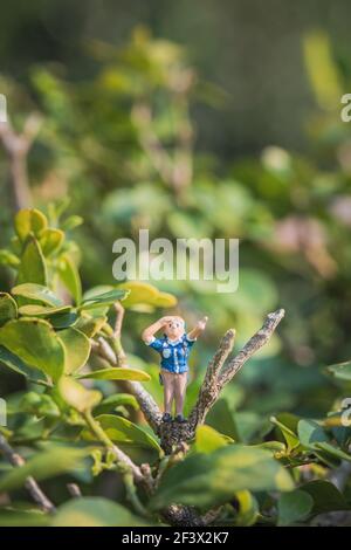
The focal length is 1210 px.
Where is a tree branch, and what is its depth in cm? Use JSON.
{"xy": [218, 380], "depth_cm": 24.9}
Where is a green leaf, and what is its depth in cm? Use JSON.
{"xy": [220, 478], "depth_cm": 22.3}
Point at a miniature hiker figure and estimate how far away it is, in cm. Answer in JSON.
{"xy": [173, 359], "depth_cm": 25.7}
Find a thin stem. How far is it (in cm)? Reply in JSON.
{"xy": [112, 447], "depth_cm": 24.1}
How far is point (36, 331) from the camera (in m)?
0.244
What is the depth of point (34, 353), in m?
0.246
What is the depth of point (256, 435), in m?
0.302
